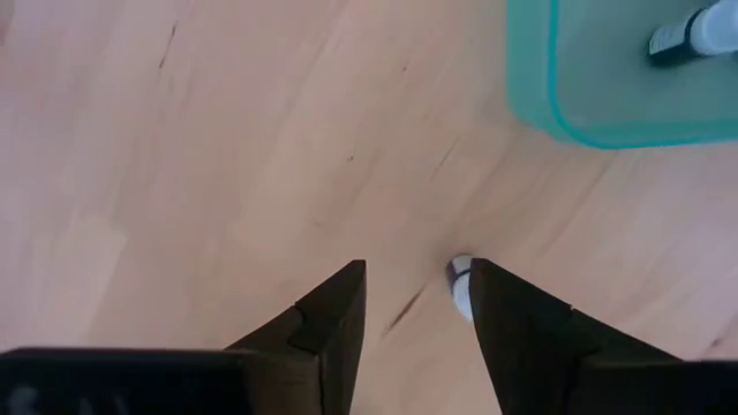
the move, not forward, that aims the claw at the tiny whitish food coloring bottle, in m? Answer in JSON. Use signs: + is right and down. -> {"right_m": 0.11, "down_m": -0.07}
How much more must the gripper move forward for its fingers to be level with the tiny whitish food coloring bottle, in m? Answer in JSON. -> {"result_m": 0.05}
